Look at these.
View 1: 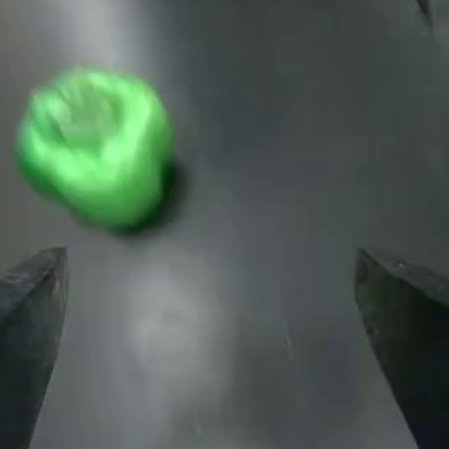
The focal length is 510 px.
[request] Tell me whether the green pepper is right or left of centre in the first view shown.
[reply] left
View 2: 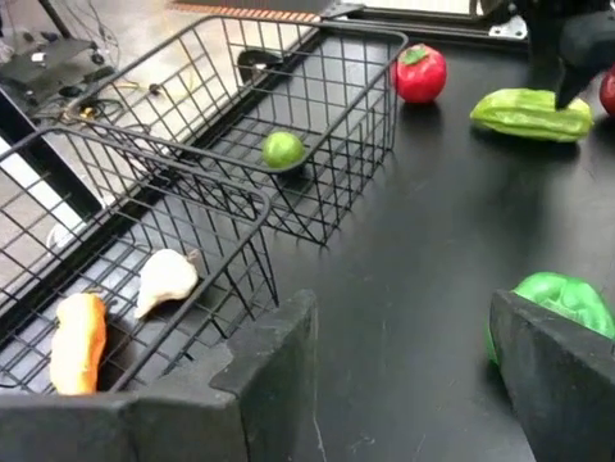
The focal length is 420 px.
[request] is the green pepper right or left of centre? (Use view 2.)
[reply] right
